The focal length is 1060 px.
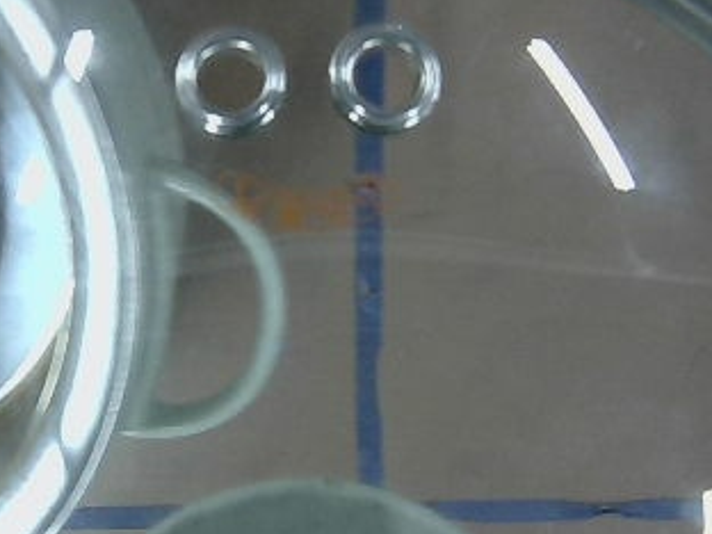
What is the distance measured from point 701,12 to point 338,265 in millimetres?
221

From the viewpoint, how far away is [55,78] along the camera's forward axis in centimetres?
21.8

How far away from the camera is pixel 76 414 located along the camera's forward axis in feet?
0.91

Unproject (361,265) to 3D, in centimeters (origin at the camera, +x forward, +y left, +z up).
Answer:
(38.2, -0.2, 0.0)

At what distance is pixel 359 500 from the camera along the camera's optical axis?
0.492 feet

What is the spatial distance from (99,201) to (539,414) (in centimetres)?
23.7

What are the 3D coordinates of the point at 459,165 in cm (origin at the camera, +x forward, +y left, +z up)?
(35.2, -3.3, 3.3)

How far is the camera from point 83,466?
0.922 feet

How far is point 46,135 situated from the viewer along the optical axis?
0.763ft

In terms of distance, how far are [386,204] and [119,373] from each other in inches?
4.70

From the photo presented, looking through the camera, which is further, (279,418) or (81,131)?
(279,418)

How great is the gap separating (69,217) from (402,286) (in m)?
0.16

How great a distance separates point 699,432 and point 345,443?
0.13 meters

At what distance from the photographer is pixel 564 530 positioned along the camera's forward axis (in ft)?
1.45

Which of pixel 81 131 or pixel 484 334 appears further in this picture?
pixel 484 334

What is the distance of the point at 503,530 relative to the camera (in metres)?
0.44

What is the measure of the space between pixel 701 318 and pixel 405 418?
0.377 ft

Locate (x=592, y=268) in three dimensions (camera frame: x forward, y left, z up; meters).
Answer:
(0.380, -0.081, -0.001)

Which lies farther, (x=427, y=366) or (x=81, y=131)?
(x=427, y=366)

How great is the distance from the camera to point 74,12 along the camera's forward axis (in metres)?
0.21

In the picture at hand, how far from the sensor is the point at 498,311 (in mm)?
395
